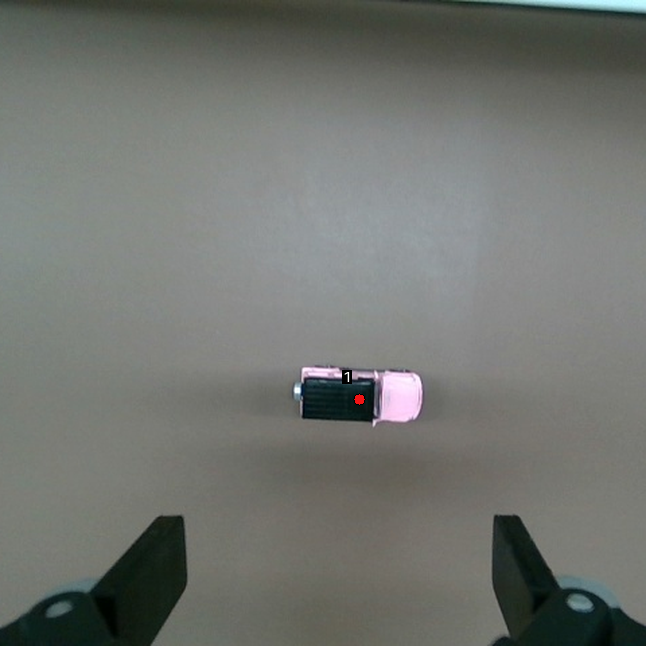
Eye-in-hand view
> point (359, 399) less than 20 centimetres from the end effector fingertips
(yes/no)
no
